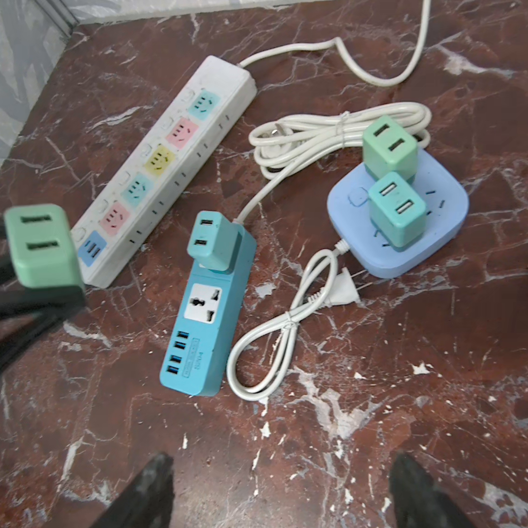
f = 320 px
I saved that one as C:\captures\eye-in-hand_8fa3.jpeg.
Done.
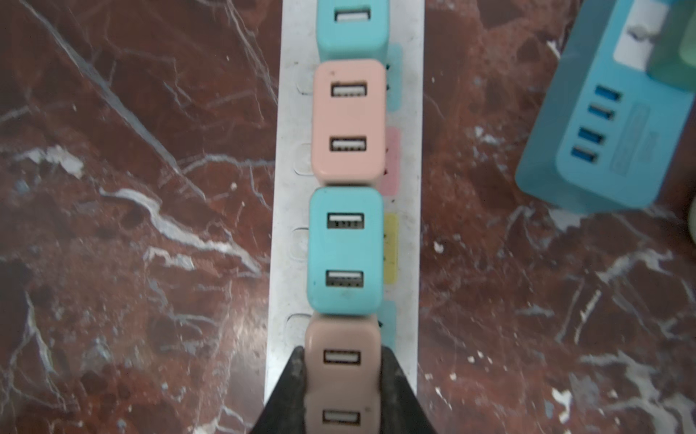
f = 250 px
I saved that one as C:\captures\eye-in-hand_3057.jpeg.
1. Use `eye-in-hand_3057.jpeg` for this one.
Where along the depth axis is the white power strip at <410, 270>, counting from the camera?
~0.124 meters.
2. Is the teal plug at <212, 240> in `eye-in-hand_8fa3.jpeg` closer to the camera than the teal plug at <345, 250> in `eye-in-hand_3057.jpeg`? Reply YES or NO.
NO.
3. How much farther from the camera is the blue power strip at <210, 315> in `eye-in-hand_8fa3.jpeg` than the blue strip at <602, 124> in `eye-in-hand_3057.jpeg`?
0.189 meters.
